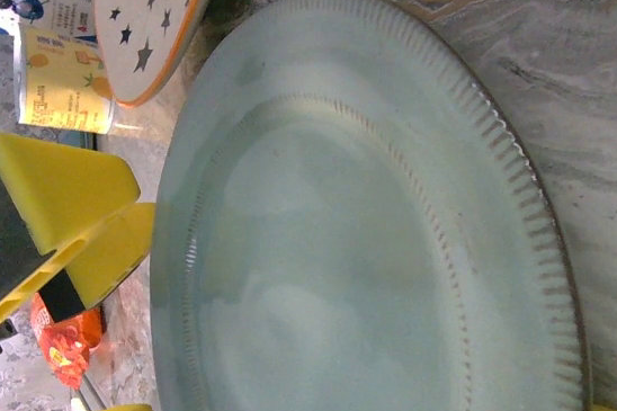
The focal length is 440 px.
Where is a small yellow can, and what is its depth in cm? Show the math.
Location: (62, 82)
Endpoints: (57, 128), (69, 37)
Size in the image = sqrt((69 - 57)^2 + (128 - 37)^2) = 92 px
Physical size: about 7.1 cm
Depth = focal length * physical size / size in the image = 440 * 7.1 / 92 = 34.0 cm
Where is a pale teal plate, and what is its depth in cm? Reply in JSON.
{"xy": [369, 355], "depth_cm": 14.1}
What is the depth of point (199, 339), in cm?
22.8
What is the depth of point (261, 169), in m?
0.177
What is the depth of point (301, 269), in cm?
16.5
